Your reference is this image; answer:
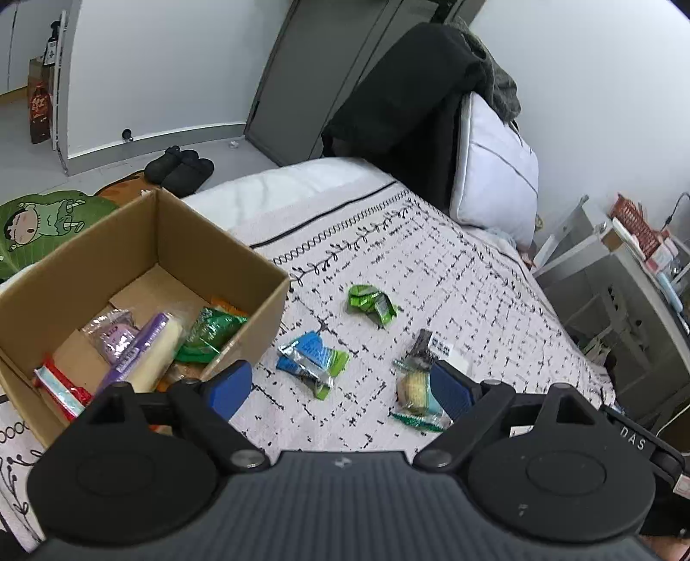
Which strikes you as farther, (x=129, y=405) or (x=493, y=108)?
(x=493, y=108)

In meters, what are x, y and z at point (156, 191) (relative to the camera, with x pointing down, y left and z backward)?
(-0.083, 0.158, -0.233)

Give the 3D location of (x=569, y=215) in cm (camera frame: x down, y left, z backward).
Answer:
(-22.1, -69.0, -77.3)

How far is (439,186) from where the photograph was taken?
1.858 ft

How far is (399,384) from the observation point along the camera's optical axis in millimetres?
305

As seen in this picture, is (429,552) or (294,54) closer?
(429,552)

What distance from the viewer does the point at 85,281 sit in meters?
0.198

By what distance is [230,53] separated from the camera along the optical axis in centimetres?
100.5

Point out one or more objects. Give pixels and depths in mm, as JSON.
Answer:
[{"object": "loose snack packets", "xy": [312, 355], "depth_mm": 271}, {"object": "cardboard box", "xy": [242, 268], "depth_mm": 241}, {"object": "bedspread", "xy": [431, 268], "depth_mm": 462}]

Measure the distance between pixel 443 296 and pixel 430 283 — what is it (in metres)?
0.025

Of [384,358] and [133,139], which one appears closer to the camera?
[384,358]

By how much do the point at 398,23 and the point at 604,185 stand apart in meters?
0.862

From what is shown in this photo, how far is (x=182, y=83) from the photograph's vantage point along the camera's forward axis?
3.144 feet

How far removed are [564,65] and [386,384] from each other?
3.317 feet

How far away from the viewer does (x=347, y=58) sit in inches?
39.12

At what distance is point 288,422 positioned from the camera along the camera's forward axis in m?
0.246

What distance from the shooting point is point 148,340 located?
192mm

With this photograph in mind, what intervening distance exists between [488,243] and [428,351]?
346 millimetres
